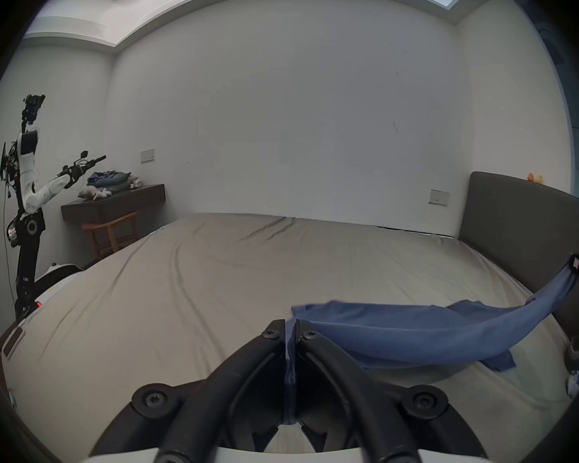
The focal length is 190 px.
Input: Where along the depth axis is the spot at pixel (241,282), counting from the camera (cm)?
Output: ~54.1 centimeters
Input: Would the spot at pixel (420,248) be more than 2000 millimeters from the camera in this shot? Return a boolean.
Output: false
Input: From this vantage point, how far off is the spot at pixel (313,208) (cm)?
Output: ~116.9 centimeters
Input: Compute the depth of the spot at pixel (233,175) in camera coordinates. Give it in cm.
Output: ~116.4 centimeters
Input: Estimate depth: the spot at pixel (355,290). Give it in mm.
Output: ~521 millimeters
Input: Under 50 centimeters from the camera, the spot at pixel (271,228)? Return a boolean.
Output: false
